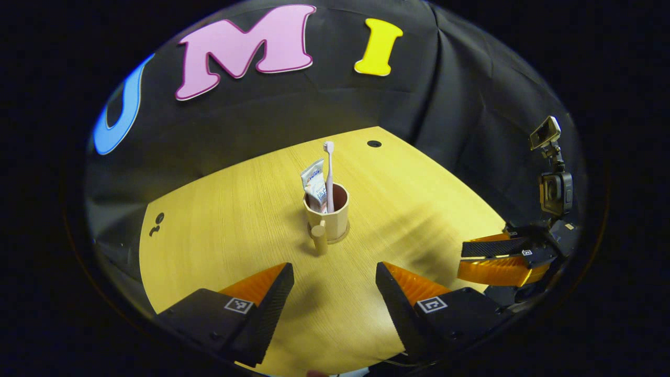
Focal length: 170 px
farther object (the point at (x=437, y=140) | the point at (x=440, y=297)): The point at (x=437, y=140).
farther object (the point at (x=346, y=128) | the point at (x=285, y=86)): The point at (x=346, y=128).
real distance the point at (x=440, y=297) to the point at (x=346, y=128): 64 cm.
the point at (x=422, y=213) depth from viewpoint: 36 cm.
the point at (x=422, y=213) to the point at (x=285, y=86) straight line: 52 cm.
